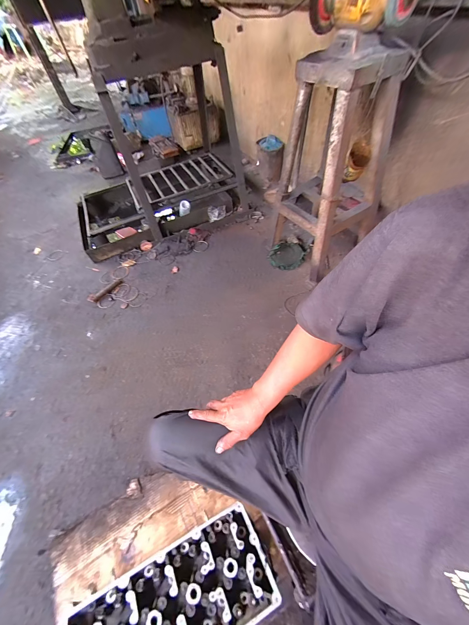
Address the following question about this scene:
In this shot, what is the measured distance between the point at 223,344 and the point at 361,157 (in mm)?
968

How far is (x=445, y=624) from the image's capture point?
9.43 inches

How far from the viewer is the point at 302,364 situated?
0.428m

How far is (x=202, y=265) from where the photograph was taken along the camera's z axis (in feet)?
4.795

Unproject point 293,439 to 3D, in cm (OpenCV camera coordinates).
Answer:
(11.4, 24.8, 46.9)

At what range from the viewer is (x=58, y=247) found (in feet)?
5.549

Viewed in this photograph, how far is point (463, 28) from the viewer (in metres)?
0.733

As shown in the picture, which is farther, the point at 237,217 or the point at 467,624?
the point at 237,217

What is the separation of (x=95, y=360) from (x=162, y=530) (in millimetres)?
744

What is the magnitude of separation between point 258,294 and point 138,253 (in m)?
0.849

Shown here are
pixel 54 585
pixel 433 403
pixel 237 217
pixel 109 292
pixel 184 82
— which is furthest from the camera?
pixel 184 82

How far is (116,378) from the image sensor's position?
3.570 feet

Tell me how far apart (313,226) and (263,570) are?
1.213m

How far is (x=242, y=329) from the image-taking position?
3.824ft

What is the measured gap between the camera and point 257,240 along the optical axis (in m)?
1.543

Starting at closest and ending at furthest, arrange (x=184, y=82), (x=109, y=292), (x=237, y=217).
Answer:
(x=109, y=292) → (x=237, y=217) → (x=184, y=82)

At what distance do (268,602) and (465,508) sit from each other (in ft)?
2.233

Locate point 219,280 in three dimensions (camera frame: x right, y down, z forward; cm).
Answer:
(-8.6, -18.3, 138.0)

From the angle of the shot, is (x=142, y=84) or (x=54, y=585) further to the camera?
(x=142, y=84)

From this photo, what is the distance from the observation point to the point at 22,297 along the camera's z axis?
1429 mm

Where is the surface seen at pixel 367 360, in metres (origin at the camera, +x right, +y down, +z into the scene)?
(0.137, 0.050, 0.247)

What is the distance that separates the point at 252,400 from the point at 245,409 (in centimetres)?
2.1

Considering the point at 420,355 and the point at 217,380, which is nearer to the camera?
the point at 420,355
